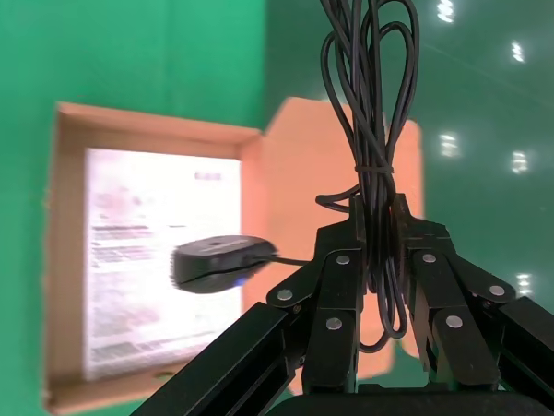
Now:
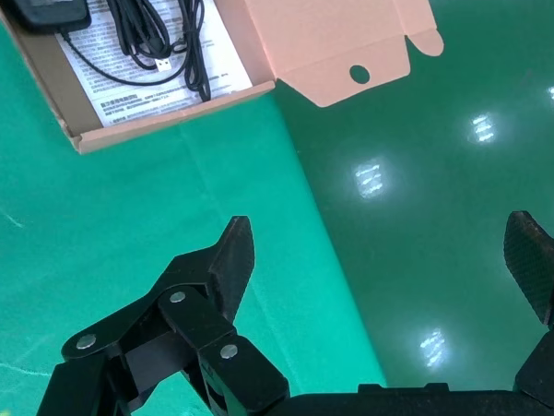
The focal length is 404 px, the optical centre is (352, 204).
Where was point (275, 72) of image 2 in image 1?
hidden
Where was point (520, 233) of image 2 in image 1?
on the gripper
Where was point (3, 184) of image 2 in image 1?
out of view
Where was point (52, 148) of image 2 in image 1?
[20, 397]
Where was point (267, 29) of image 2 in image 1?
hidden
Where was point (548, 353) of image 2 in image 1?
on the gripper
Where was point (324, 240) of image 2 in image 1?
out of view
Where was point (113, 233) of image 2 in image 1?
out of view
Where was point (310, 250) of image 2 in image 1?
out of view
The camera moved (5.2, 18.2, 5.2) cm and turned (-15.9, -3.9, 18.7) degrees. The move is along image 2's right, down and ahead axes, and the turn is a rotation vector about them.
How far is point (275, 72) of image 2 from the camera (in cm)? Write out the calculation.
Same point in image 1: hidden, so can't triangulate
Depth by eye ≈ 39.2 cm
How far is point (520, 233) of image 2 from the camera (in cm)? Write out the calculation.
Same point in image 1: it moves with the camera, so can't triangulate
Depth by eye ≈ 13.8 cm
